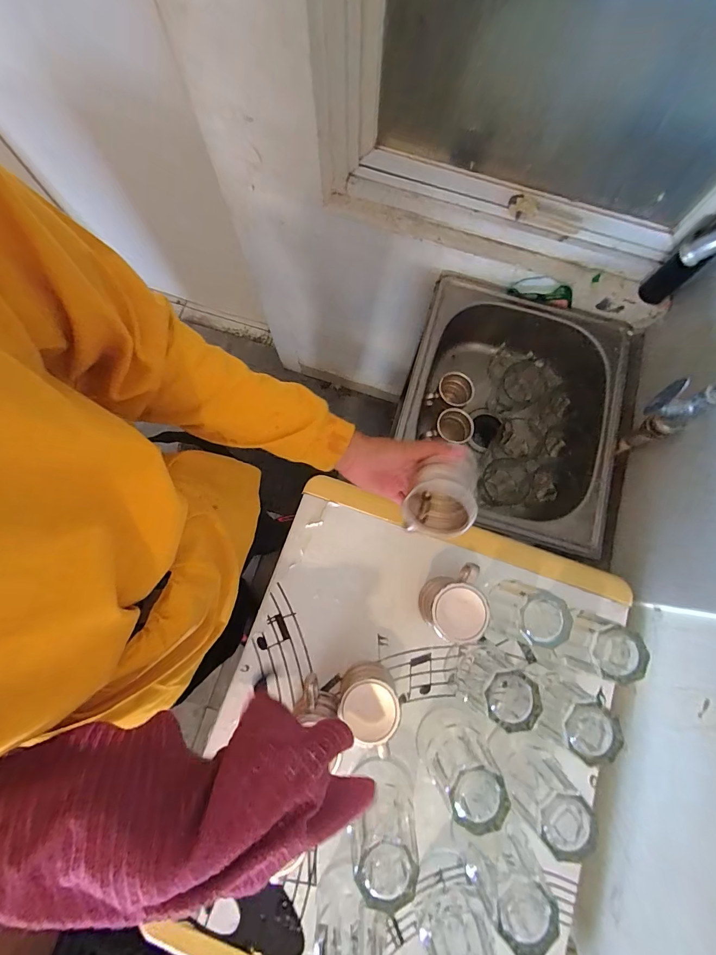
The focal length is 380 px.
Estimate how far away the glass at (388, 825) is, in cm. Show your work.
Endpoints: (385, 757), (385, 912)
Real size ≈ 18.0 cm
Size in the image = 912 − 757 = 155 px
Depth = focal length × real size ÷ size in the image = 380 × 18.0 ÷ 155 = 44.1 cm
